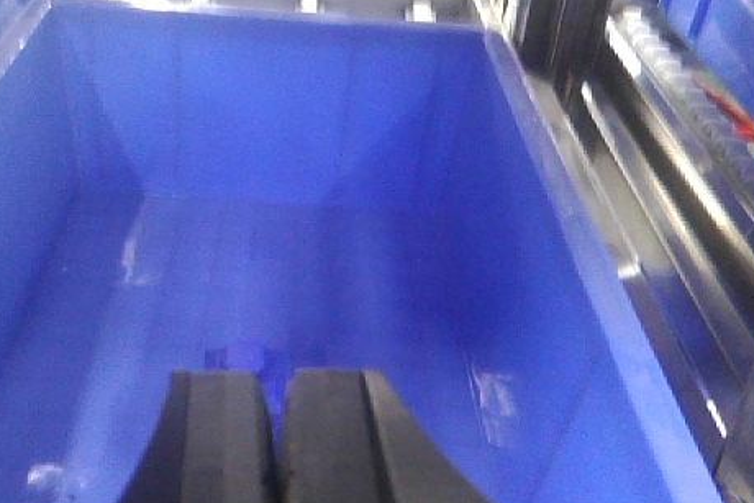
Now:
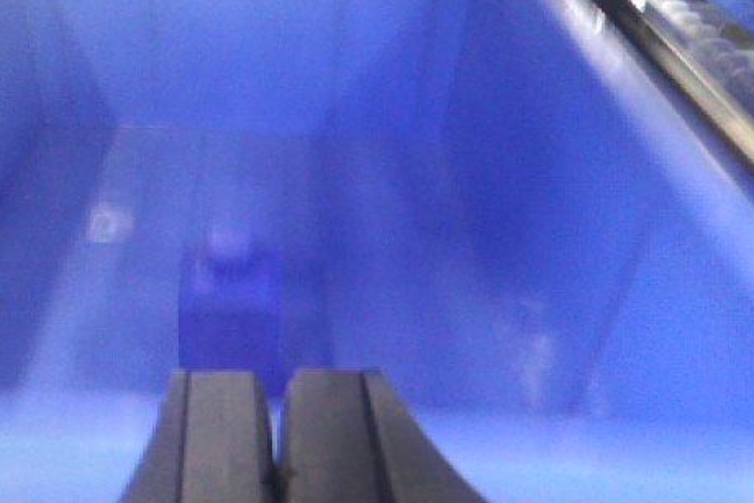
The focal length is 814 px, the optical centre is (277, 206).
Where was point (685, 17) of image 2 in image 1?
[677, 77]
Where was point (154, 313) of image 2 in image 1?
hidden
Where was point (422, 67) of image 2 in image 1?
[420, 150]
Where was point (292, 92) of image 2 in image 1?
[302, 168]
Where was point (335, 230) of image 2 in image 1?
[337, 307]
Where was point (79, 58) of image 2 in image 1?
[111, 136]
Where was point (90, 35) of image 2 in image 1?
[122, 117]
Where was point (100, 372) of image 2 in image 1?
[131, 449]
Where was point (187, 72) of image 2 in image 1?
[208, 150]
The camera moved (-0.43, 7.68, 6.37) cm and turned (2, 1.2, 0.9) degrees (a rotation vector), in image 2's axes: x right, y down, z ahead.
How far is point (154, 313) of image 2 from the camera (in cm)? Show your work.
Match in image 1: hidden, so can't triangulate
Depth by eye: about 44.6 cm
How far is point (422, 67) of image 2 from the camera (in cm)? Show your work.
Match in image 1: (420, 150)
Lens distortion: small
Without the rotation = (420, 150) rotated by (-2, -1.2, -0.9) degrees = (402, 177)
Shift in y = 177 - 67 = 110 px
Pixels from centre = 177 - 206 = -29 px
Depth = (focal length * move down - pixels from centre * move ahead) / shift = (814 * 7.68 - (-29) * 6.37) / 110 = (6251.52 - (-184.73)) / 110 = 6436.25 / 110 = 58.5 cm
